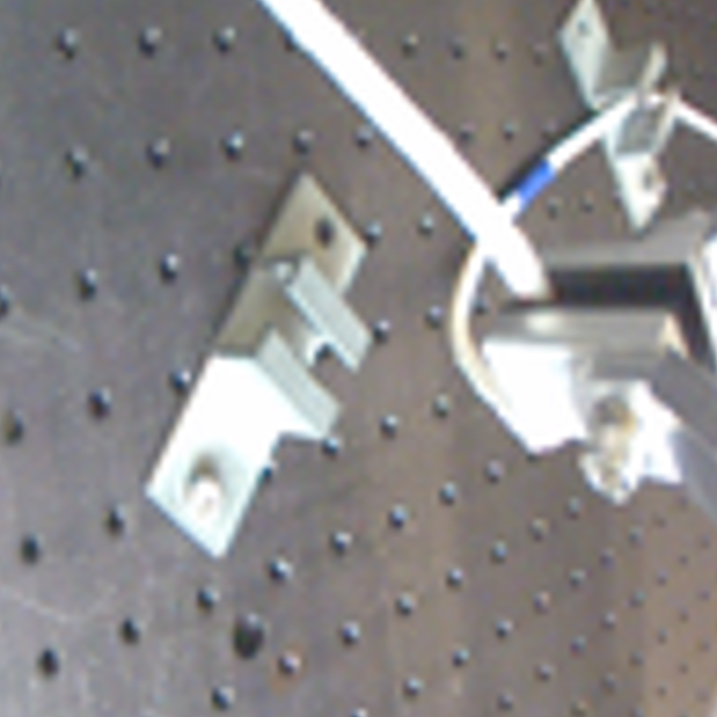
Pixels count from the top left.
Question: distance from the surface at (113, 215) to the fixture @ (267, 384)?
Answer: 54 millimeters.

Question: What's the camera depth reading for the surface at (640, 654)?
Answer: 360 millimeters.

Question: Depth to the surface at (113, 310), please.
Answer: 199 millimeters.

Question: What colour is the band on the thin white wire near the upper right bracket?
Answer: Blue

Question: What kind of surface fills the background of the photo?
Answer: A dark perforated metal panel

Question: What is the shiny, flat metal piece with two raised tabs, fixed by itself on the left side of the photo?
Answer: A metal bracket

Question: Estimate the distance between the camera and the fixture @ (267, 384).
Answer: 202 millimeters.

